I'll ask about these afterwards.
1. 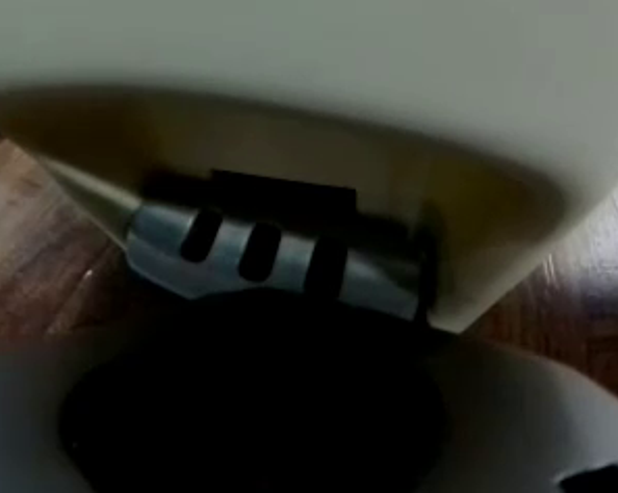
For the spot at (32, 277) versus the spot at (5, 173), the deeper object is the spot at (5, 173).
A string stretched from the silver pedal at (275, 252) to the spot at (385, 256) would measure 0.042 metres.
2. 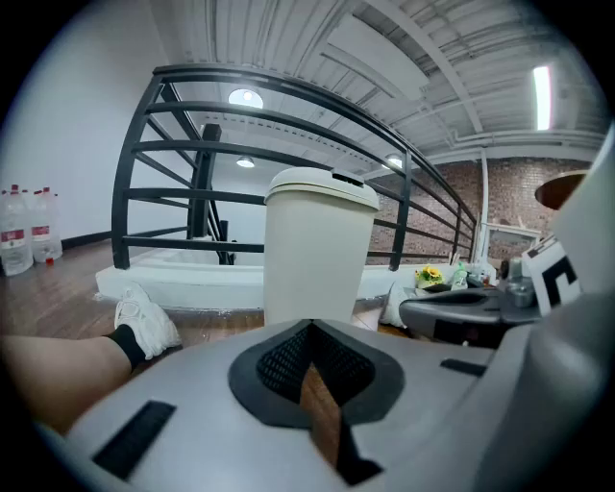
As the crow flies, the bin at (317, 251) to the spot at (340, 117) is 3.410 metres.
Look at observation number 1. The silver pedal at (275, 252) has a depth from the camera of 0.122 metres.
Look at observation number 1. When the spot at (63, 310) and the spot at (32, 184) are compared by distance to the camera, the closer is the spot at (63, 310).
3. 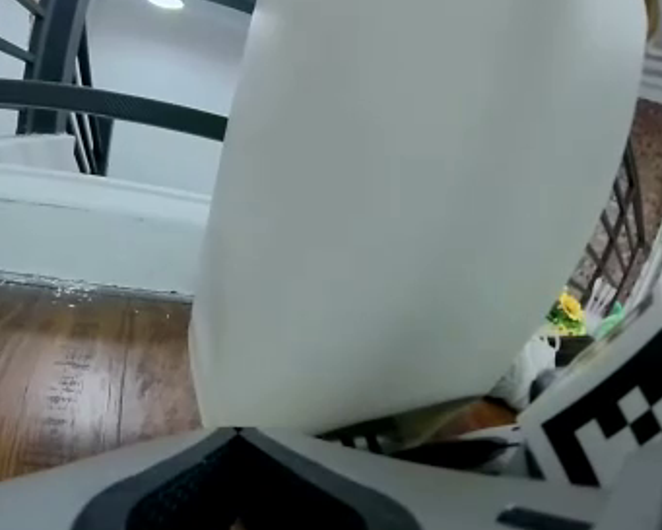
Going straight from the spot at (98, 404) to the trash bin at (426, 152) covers 0.244 metres.
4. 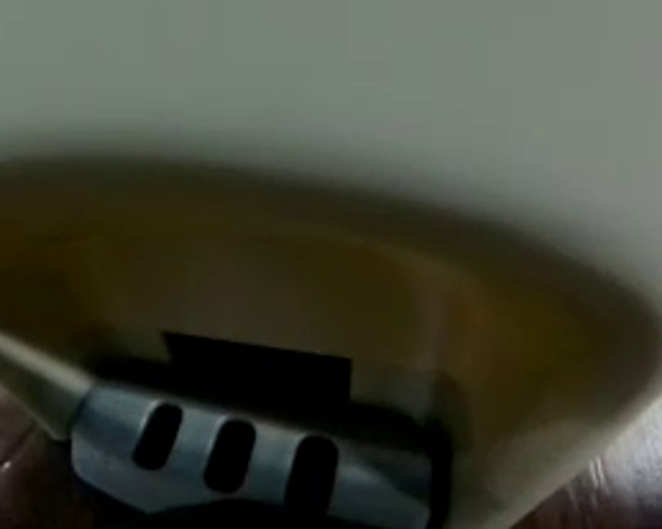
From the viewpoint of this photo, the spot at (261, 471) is 0.103 metres away.
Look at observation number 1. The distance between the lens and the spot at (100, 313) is 0.128 metres.
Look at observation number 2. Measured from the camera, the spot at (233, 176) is 3.396 metres away.
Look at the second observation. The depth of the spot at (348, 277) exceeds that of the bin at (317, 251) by 0.037 metres.
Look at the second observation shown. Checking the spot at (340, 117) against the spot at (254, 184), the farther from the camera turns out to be the spot at (254, 184).
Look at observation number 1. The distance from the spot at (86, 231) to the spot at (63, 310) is 0.048 metres.
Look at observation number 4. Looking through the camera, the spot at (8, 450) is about 0.103 metres away.
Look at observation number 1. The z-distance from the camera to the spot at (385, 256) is 0.123 metres.
